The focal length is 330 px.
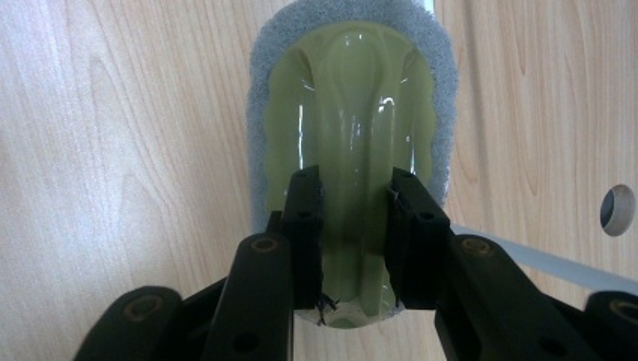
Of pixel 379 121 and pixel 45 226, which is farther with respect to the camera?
pixel 45 226

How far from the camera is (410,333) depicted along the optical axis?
24.6 cm

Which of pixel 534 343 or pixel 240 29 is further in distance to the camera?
pixel 240 29

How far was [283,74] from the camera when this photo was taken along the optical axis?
0.100 meters

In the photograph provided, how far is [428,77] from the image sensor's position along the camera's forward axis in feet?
0.357

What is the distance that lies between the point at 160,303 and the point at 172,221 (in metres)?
0.133

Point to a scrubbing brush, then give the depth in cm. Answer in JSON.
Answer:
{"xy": [351, 97], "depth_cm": 9.3}

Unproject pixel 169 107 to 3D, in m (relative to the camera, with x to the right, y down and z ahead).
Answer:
(-0.080, -0.039, 0.175)

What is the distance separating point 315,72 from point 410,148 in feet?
0.138

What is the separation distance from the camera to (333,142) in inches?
3.68

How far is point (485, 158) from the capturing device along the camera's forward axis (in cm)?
25.0

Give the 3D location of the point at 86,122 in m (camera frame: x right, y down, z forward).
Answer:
(-0.116, -0.029, 0.163)

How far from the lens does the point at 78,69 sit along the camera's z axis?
159mm

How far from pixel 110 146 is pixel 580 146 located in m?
0.355

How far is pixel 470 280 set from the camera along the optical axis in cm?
6.1

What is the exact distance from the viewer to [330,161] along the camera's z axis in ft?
0.309

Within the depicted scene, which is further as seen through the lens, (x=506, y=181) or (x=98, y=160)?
(x=506, y=181)

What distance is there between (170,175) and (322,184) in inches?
4.58
